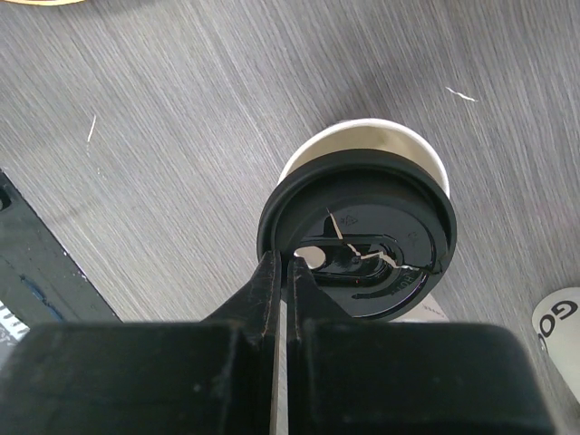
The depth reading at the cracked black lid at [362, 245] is 14.3 cm.
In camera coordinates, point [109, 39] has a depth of 26.5 cm.
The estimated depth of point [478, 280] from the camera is 31.5 cm.
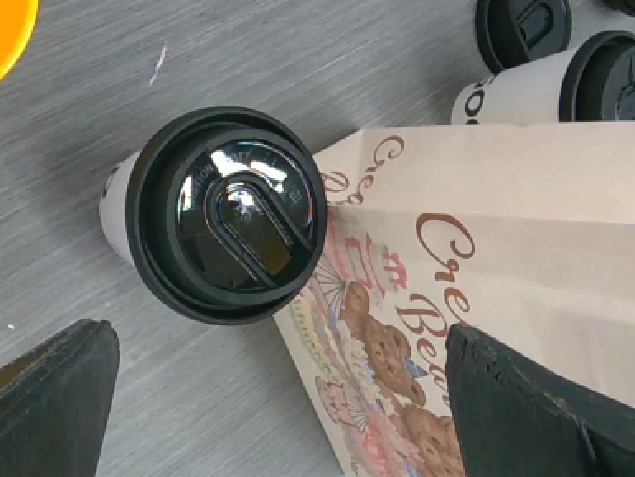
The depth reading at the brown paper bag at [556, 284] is 19.7 cm.
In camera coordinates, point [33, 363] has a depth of 10.9 cm.
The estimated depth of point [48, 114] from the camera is 32.7 cm.
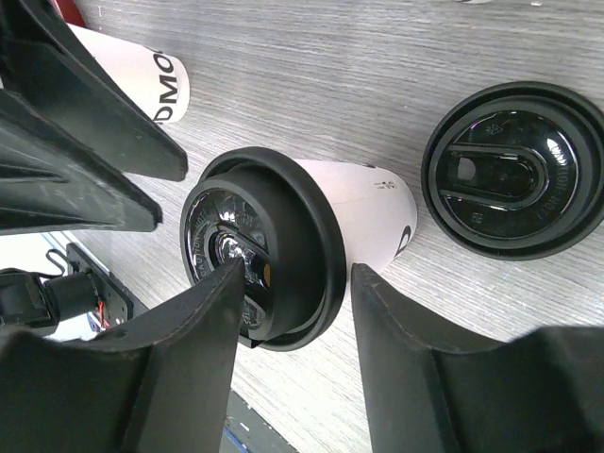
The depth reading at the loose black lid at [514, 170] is 17.3 cm.
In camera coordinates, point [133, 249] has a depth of 47.1 cm.
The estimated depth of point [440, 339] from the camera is 7.2 cm.
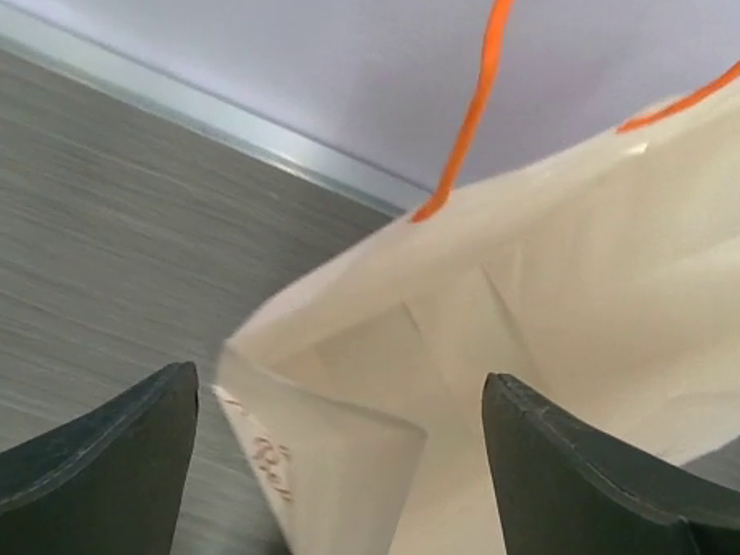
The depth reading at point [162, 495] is 12.0 cm.
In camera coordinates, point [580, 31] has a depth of 30.4 cm.
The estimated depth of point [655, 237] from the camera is 22.5 cm.
